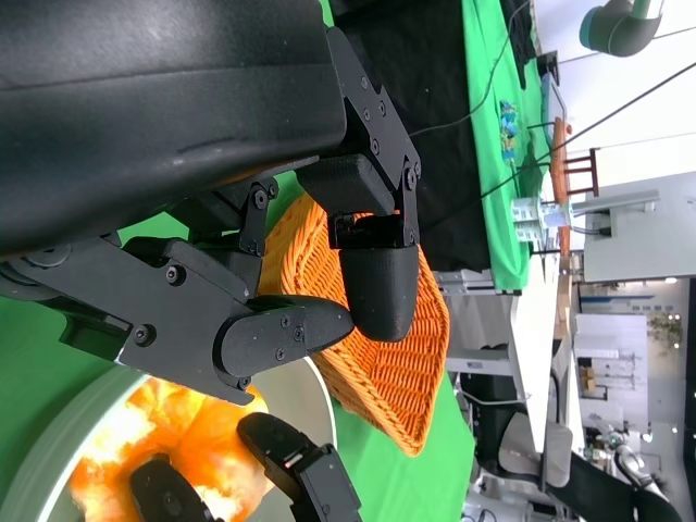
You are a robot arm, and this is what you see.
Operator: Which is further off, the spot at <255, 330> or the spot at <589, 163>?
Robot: The spot at <589, 163>
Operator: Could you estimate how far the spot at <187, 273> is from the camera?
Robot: About 8.4 cm
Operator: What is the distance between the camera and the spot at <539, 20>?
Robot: About 157.9 cm
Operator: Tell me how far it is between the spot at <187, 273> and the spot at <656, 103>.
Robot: About 214.3 cm
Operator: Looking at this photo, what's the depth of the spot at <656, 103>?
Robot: About 170.1 cm
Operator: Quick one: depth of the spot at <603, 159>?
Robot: About 194.2 cm
